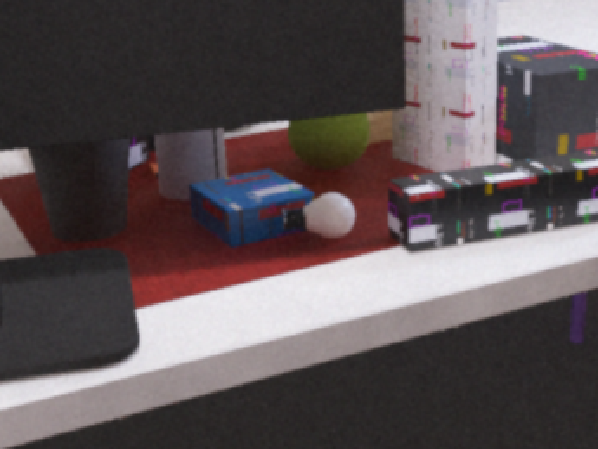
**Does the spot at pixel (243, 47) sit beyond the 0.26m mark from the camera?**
yes

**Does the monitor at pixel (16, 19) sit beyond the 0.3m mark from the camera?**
yes

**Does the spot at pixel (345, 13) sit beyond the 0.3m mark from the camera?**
yes

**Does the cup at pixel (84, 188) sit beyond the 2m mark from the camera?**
no

